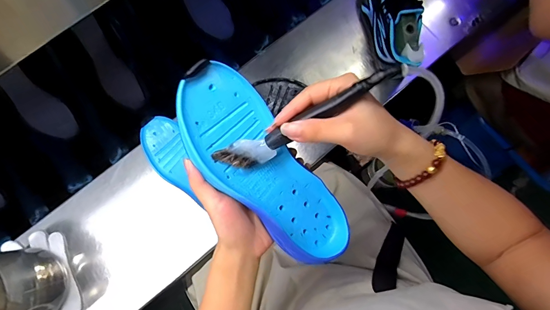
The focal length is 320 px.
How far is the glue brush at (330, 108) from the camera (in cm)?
28.2
